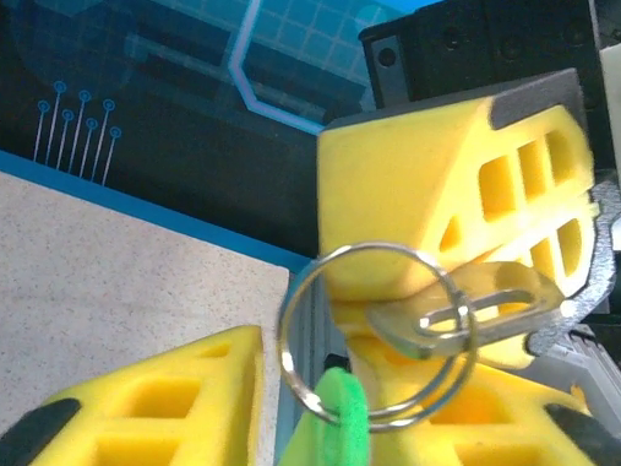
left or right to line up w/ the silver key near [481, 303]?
Right
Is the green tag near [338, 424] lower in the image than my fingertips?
Yes
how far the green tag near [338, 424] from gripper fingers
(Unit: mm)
31 millimeters
